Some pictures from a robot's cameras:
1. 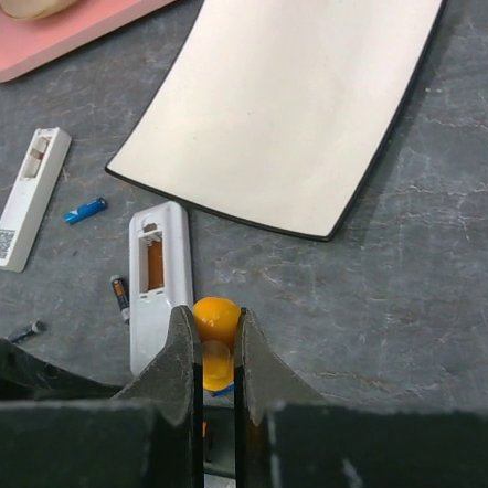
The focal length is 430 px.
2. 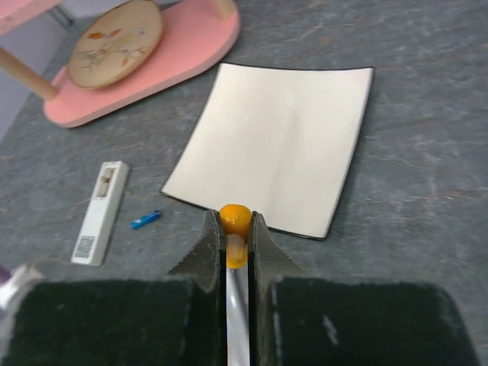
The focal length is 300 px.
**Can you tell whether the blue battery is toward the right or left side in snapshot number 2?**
Left.

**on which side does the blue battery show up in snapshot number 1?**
Left.

